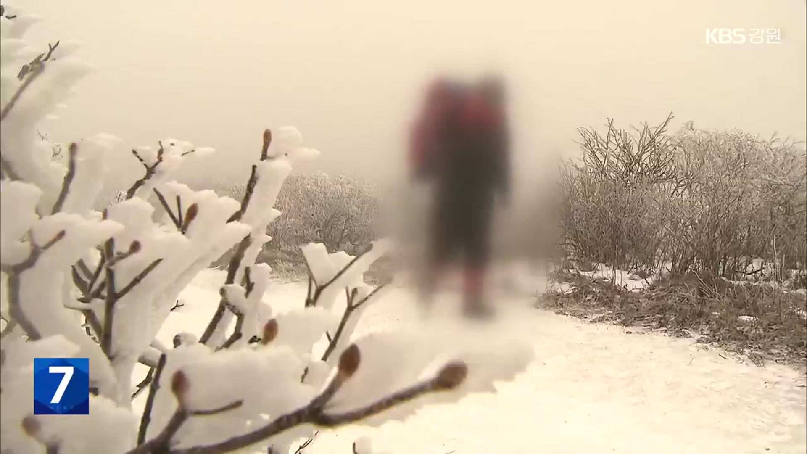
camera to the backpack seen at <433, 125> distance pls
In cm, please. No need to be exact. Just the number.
382
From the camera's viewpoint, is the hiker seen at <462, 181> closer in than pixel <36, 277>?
no
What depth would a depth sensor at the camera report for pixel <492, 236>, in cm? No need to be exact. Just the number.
399
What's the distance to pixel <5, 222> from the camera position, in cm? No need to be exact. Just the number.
105
